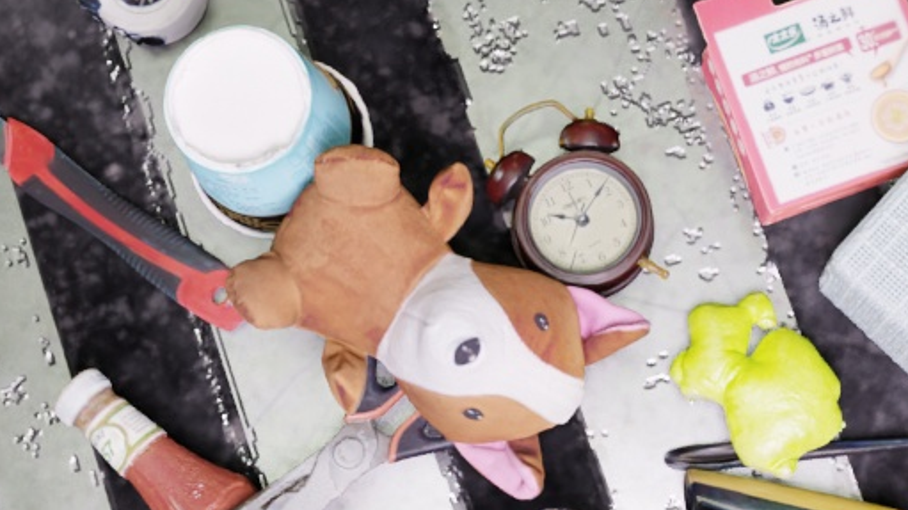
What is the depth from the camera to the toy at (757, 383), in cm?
89.9
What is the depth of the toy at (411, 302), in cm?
85.6
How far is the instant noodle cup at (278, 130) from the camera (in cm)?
90.0
